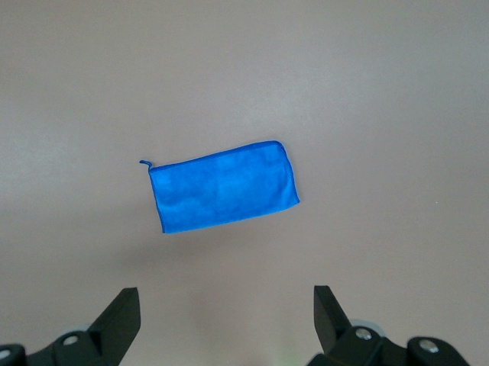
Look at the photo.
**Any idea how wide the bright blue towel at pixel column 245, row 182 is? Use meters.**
Somewhere near 0.151m.

